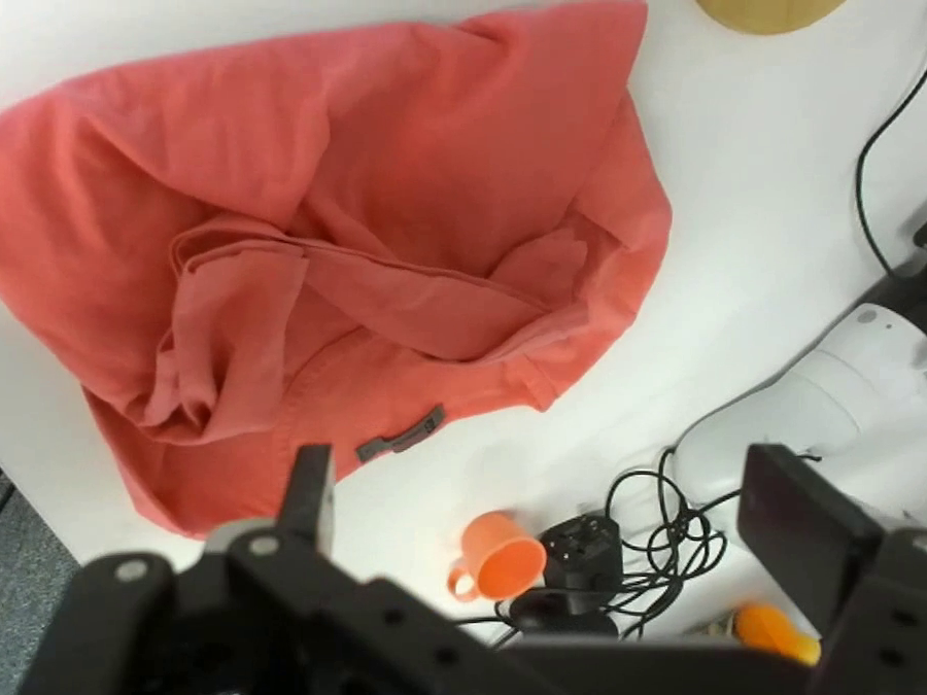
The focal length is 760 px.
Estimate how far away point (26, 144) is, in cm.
31.6
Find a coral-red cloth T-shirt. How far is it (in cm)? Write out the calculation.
Pixel: (318, 233)
Edges: (47, 345), (636, 117)
Apparent size = √((636 − 47)² + (345 − 117)²) = 632 px
Actual size ≈ 33.5 cm
Depth = focal length × actual size / apparent size = 760 × 33.5 / 632 = 40.3 cm
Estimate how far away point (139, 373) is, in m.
0.38
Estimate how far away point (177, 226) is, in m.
0.36
